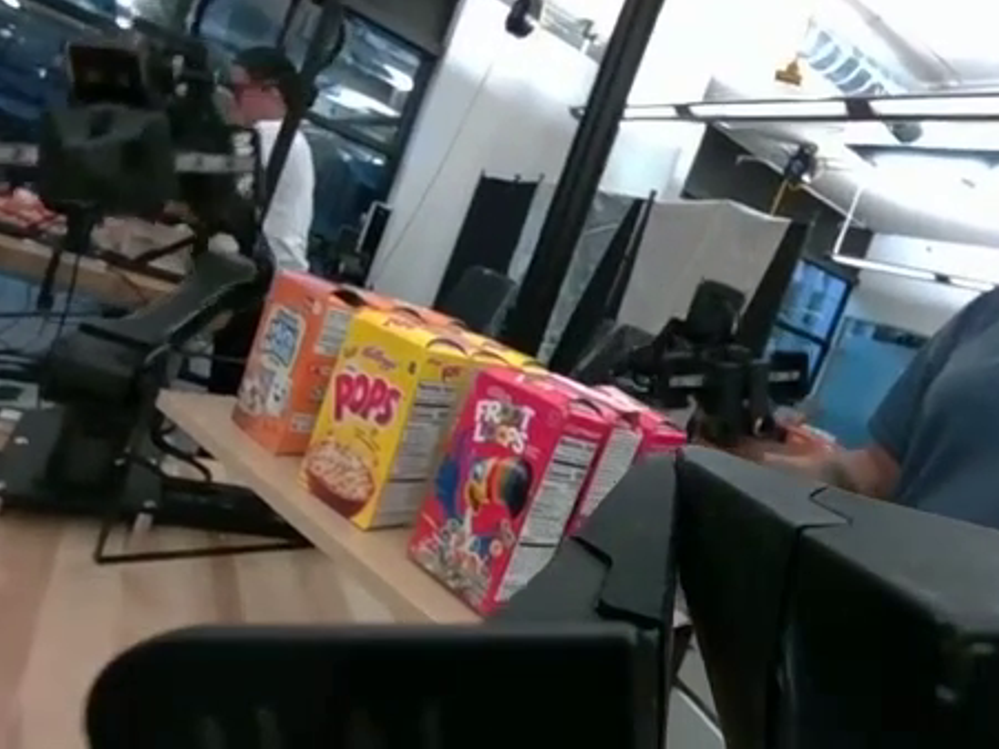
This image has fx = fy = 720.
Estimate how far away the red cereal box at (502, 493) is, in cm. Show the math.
True size: about 13.2 cm
Opposite edges: (459, 593), (553, 380)
Apparent size = sqrt((553 - 459)^2 + (593 - 380)^2) = 233 px
Depth = focal length * true size / apparent size = 720 * 13.2 / 233 = 40.8 cm
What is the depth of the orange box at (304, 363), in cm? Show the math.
True size: about 12.3 cm
Opposite edges: (274, 450), (333, 285)
Apparent size = sqrt((333 - 274)^2 + (450 - 285)^2) = 175 px
Depth = focal length * true size / apparent size = 720 * 12.3 / 175 = 50.6 cm
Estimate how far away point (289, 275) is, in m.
0.525
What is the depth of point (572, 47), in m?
3.972
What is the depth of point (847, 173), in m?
4.608
